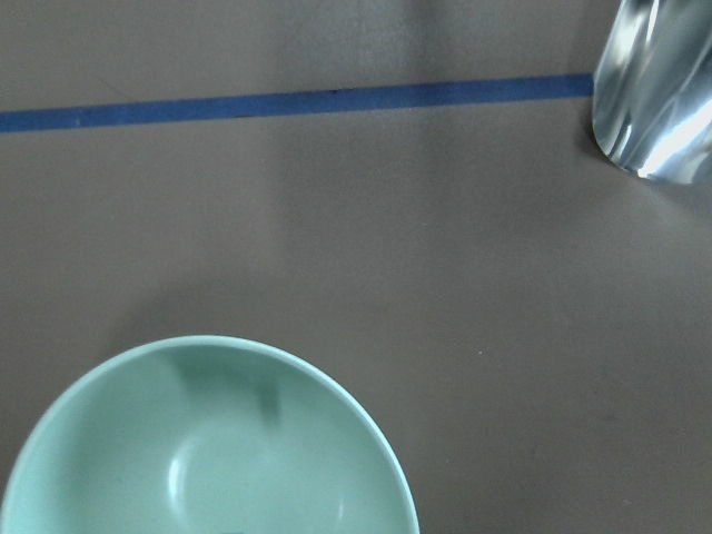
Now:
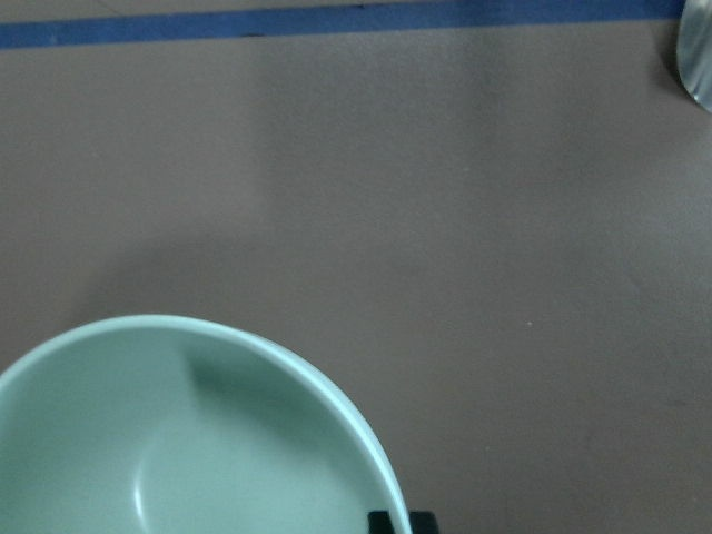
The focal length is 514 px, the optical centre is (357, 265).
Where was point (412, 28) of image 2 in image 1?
[376, 108]
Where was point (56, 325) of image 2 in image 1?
[81, 362]
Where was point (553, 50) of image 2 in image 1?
[493, 124]
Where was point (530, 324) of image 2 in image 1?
[481, 353]
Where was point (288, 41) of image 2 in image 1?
[274, 120]
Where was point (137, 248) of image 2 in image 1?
[150, 295]
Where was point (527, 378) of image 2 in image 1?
[480, 399]
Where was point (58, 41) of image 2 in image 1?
[82, 123]
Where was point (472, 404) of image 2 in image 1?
[434, 422]
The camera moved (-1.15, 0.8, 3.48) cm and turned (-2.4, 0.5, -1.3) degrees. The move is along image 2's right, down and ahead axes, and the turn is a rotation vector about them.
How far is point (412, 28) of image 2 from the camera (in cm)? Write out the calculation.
Match in image 1: (376, 108)
Lens distortion: small
With the camera's turn undone = (376, 108) rotated by (2.4, -0.5, 1.3) degrees = (376, 85)
Shift in y = 85 − 28 = 57 px
Pixels from centre = 85 − 265 = -180 px
Depth = (focal length × move down − pixels from centre × move ahead) / shift = (514 × 0.8 − (-180) × 3.48) / 57 = (411.2 − (-626.4)) / 57 = 1037.6 / 57 = 18.2 cm
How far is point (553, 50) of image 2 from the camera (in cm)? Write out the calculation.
Match in image 1: (493, 124)
Lens distortion: small
With the camera's turn undone = (493, 124) rotated by (2.4, -0.5, 1.3) degrees = (493, 104)
Shift in x = 493 − 553 = -60 px
Pixels from centre = 493 − 357 = 136 px
Depth = (focal length × move right − pixels from centre × move ahead) / shift = (514 × (-1.15) − 136 × 3.48) / (-60) = (-591.1 − 473.28) / (-60) = -1064.38 / (-60) = 17.7 cm
